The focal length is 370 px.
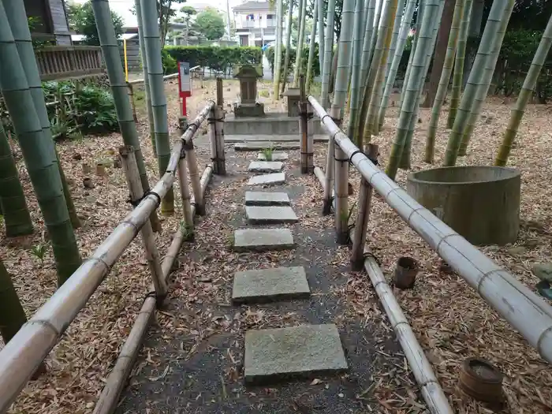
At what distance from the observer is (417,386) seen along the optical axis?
67.0 inches

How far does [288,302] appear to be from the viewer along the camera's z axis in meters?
2.37

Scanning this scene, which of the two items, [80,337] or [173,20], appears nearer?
[80,337]

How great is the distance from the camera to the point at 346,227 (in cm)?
298

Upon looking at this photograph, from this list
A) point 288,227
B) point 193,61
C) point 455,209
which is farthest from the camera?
point 193,61

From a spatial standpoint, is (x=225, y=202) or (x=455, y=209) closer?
(x=455, y=209)

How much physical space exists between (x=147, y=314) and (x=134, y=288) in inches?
17.6

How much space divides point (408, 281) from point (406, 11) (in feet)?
14.9

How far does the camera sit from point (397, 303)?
82.7 inches

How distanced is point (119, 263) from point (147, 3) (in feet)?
6.21

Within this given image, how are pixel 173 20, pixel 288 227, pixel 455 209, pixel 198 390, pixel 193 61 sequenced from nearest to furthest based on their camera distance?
pixel 198 390 < pixel 455 209 < pixel 288 227 < pixel 193 61 < pixel 173 20

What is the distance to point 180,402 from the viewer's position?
1.70 metres

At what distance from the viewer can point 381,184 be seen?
1.91 meters

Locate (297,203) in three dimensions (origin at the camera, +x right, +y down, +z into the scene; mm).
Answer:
(226, -33, 3895)

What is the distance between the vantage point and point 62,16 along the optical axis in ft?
38.0

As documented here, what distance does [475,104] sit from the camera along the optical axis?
4492 mm

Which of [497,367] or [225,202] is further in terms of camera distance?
[225,202]

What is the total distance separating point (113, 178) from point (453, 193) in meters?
3.78

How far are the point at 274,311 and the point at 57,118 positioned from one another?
5.75 meters

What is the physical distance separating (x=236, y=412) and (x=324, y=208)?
2199 millimetres

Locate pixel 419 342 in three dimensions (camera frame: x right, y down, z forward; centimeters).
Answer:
(74, 70, 193)

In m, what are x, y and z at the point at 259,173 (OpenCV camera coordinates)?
(-0.22, -0.43, 4.91)

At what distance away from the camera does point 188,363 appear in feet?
6.24
